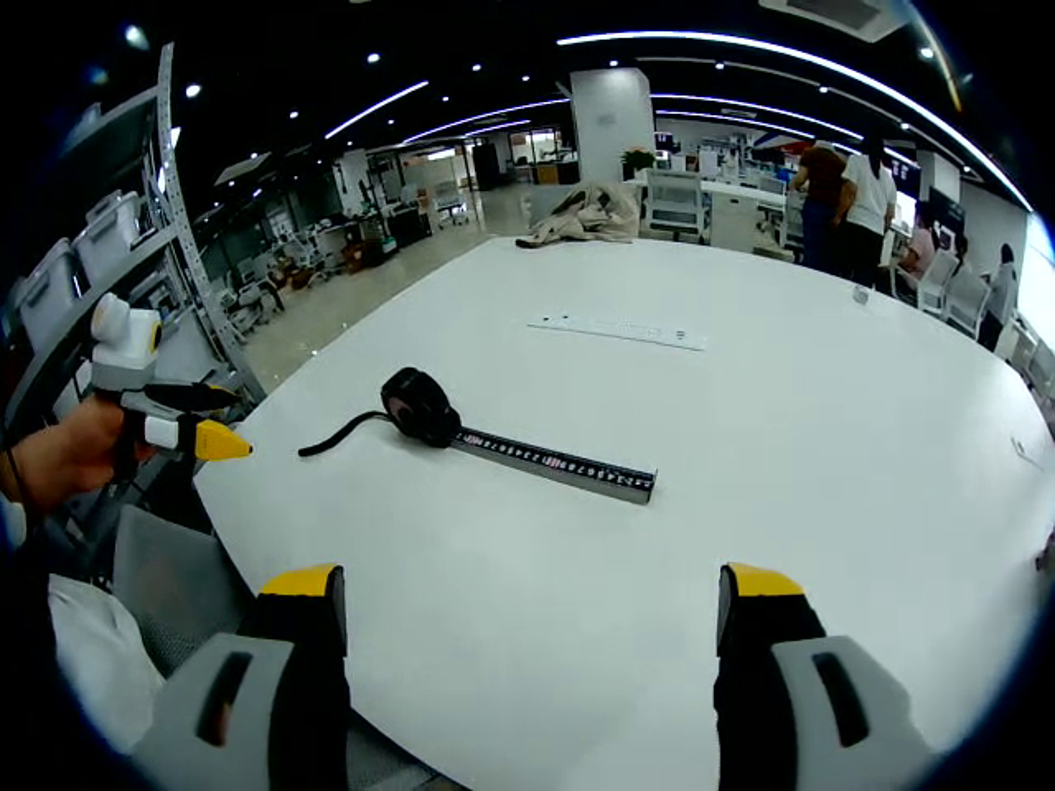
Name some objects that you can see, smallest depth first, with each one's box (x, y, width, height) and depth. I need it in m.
1. black tape measure: [298, 367, 358, 137], 0.362 m
2. white ruler: [528, 313, 178, 38], 0.508 m
3. beige cloth: [524, 183, 116, 64], 1.029 m
4. white office chair: [783, 190, 23, 64], 2.040 m
5. white office chair: [645, 168, 59, 71], 2.461 m
6. green potted plant: [621, 148, 35, 32], 2.946 m
7. white office chair: [434, 180, 34, 47], 5.228 m

